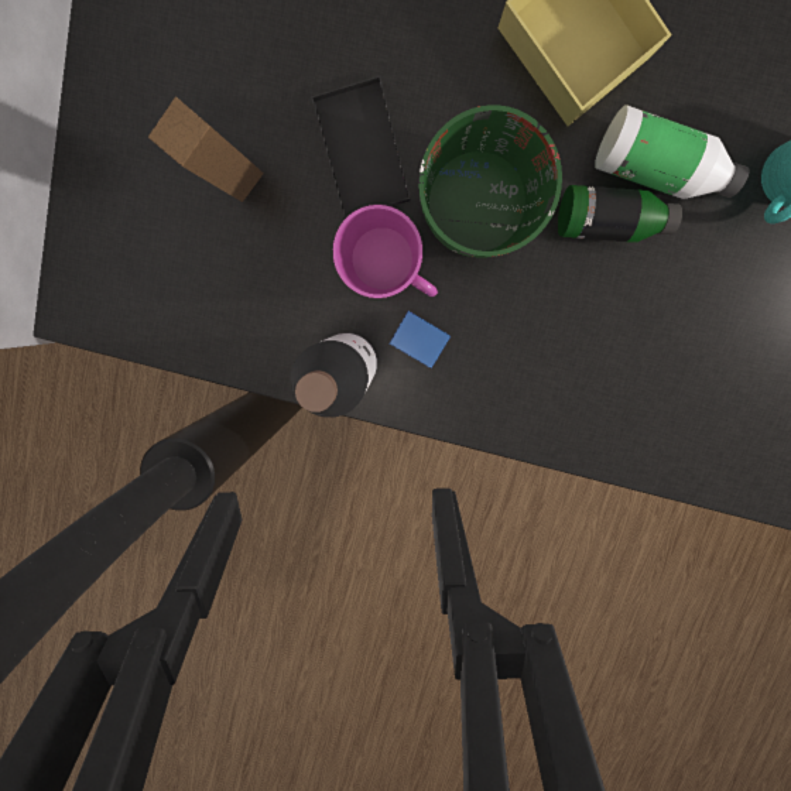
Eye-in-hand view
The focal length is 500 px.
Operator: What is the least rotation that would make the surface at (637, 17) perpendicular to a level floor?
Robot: 0 deg
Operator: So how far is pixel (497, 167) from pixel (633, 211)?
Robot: 14.4 cm
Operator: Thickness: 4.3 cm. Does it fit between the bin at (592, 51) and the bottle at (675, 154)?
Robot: nope
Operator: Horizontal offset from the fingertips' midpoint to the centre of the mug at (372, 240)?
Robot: 11.4 cm
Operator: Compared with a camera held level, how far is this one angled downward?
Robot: 79 deg
